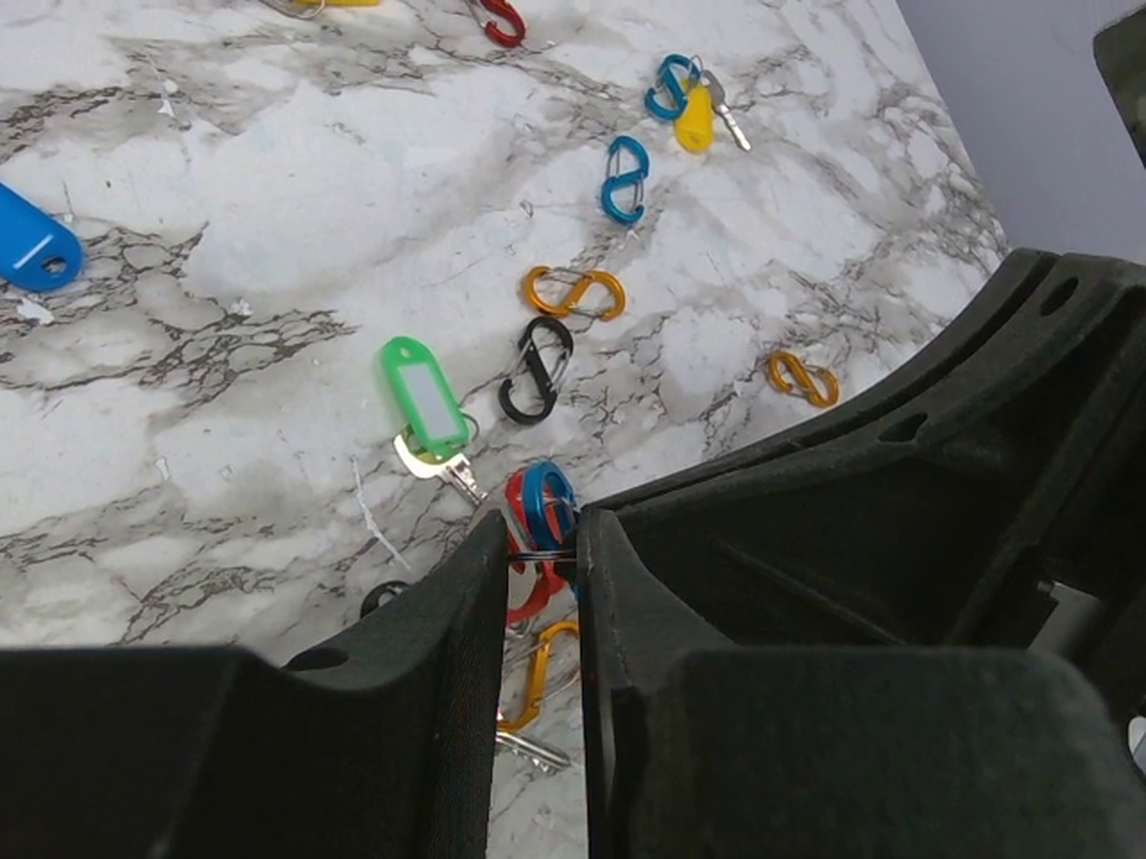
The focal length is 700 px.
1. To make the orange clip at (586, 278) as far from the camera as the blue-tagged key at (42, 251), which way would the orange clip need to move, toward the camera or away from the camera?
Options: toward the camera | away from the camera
toward the camera
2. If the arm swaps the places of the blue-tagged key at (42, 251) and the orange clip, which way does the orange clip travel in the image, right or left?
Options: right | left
left
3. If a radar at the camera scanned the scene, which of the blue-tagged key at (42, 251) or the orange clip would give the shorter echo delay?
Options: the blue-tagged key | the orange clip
the blue-tagged key
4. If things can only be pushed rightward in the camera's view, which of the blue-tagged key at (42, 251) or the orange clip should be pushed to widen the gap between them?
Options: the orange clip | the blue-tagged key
the orange clip
